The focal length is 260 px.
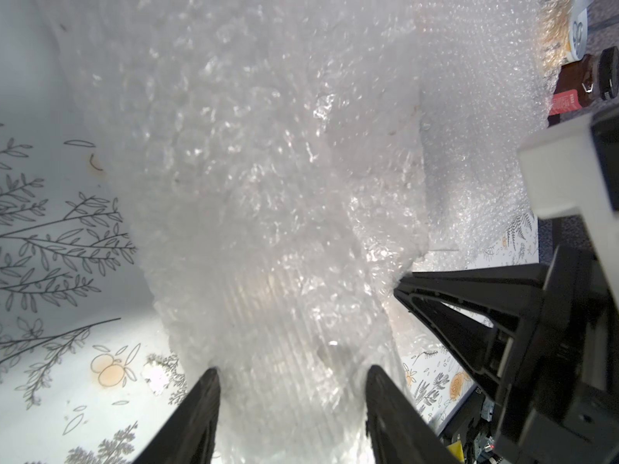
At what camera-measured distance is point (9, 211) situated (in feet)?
0.307

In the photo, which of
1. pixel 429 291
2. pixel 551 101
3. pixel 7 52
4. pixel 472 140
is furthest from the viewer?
pixel 551 101

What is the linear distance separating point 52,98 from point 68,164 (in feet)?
0.082

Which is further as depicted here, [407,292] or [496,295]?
[407,292]

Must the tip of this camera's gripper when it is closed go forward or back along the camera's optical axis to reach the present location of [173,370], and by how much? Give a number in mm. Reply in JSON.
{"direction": "forward", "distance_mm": 39}

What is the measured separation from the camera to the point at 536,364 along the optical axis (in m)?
0.130

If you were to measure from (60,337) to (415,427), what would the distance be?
14.0 centimetres

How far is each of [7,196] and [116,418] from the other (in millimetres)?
104

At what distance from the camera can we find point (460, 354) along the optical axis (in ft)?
0.553

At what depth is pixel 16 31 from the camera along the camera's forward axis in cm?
9.2

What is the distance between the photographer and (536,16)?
1.025ft

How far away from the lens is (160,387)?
130 mm

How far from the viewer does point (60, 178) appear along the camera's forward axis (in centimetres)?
10.2

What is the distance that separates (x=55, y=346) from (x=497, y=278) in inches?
8.81

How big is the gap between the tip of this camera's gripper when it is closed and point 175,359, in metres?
0.077

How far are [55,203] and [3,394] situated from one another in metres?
0.074

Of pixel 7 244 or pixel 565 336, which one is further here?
pixel 565 336

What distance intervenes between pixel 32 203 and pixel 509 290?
22.9 centimetres

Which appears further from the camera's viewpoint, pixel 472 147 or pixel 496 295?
pixel 472 147

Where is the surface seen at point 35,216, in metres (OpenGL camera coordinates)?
(-0.113, 0.006, -0.098)

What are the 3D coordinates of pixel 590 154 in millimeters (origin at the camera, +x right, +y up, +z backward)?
(97, 25, -98)

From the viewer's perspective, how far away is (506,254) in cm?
40.7

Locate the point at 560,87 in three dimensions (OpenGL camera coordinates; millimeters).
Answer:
(325, 177, -367)

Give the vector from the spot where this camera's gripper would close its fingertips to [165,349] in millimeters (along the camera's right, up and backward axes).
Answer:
(-68, -8, -36)

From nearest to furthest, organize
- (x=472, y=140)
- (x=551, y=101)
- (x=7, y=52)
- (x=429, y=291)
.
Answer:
(x=7, y=52) → (x=429, y=291) → (x=472, y=140) → (x=551, y=101)

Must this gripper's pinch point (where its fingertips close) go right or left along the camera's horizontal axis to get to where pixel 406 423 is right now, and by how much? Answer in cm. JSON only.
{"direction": "right", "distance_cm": 3.2}

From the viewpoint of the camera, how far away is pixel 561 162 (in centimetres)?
10.5
